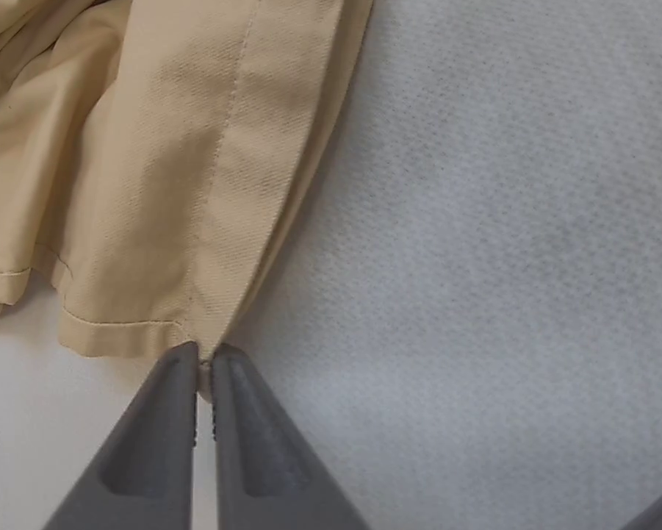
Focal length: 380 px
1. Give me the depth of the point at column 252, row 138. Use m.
0.081
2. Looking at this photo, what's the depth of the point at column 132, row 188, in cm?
8.0
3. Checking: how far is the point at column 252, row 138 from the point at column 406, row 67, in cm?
3.9
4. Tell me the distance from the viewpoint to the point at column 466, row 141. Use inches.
3.1
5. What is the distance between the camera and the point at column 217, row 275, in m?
0.090
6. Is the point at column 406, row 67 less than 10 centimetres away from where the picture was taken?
Yes
